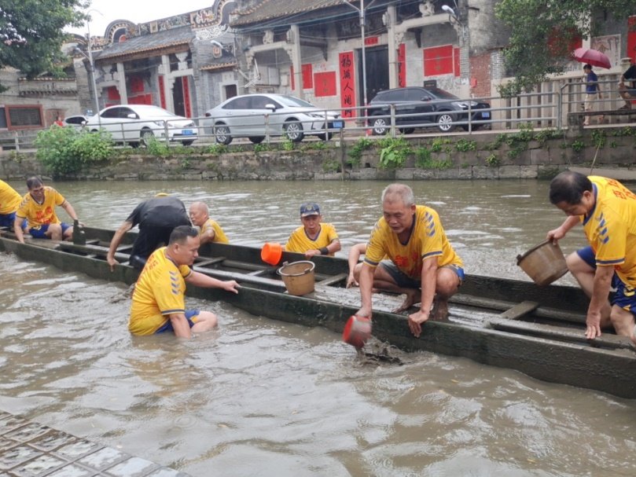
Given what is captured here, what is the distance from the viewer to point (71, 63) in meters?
36.4

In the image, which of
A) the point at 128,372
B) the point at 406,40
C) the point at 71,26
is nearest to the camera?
the point at 128,372

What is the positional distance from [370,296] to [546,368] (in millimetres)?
1402

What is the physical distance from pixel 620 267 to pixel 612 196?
54 cm

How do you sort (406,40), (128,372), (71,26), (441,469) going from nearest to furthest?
(441,469)
(128,372)
(406,40)
(71,26)

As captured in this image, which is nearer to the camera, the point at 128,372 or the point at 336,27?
the point at 128,372

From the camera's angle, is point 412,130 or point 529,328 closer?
point 529,328

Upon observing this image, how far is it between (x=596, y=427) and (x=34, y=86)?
3728 centimetres

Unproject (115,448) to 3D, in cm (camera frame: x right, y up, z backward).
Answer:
(-115, -119, -377)

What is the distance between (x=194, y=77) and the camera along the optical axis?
101 feet

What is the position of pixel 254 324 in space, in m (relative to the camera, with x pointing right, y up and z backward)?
(-0.61, -0.83, -6.37)

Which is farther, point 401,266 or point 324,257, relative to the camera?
point 324,257

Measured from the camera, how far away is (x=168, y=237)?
773 cm

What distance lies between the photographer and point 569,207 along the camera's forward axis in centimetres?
430

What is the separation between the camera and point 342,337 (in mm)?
5607

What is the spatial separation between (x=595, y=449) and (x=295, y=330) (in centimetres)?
303

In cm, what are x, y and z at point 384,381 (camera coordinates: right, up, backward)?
(49, -105, -477)

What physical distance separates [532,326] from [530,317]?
67 cm

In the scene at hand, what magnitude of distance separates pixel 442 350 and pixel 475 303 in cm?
102

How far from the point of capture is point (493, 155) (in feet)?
52.3

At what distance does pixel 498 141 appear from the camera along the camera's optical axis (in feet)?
52.0

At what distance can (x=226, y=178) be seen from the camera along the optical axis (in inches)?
814

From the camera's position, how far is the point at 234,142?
72.7 feet
